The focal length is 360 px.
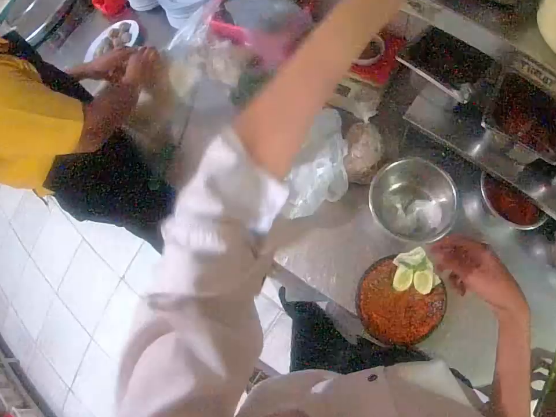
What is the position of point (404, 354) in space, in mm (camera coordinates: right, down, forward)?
(245, 292, 639)

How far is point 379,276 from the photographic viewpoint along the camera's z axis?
2.190ft

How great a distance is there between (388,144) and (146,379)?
643mm

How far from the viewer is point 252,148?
0.304 metres

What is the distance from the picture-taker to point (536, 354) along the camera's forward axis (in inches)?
22.94

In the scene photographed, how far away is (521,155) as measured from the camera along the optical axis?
1.777ft

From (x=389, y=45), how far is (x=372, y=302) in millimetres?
581

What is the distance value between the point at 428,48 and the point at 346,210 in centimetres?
37.6

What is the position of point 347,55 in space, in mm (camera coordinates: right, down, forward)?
(57, -140, 301)

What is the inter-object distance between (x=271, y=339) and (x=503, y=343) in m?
1.263

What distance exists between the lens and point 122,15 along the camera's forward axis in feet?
3.563

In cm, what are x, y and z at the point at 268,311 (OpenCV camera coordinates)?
(-5.4, 46.2, 157.7)

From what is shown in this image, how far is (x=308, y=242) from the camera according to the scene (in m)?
0.751

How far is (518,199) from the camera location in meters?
0.613

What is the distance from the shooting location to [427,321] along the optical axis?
24.70 inches

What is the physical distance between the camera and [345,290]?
2.316 feet
